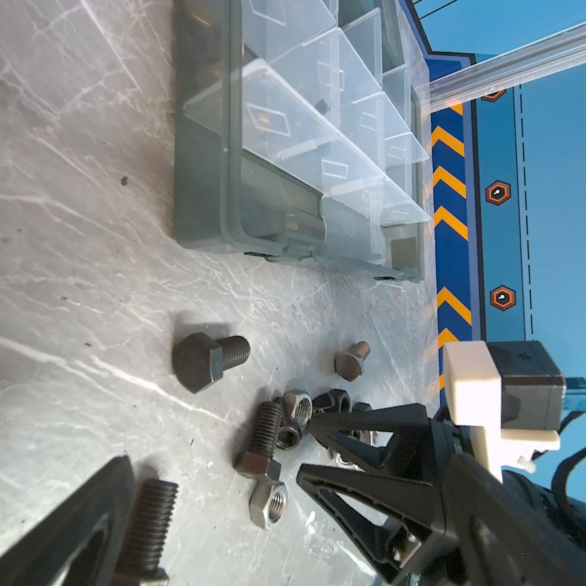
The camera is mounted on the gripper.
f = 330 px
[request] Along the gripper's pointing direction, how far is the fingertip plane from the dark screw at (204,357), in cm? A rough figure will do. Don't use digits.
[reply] Six centimetres
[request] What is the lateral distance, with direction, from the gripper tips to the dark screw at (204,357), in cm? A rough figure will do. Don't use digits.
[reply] Four centimetres to the left
